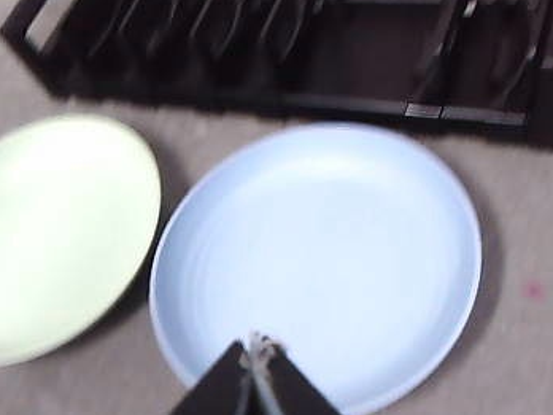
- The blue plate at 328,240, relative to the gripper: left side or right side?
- Right
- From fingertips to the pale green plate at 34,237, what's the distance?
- About 44.1 centimetres
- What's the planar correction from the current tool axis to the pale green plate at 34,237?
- Left 16.7 centimetres; down 13.3 centimetres
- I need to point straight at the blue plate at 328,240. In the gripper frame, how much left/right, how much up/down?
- Right 4.3 centimetres; down 10.5 centimetres
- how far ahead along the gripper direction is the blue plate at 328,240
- About 31.3 centimetres
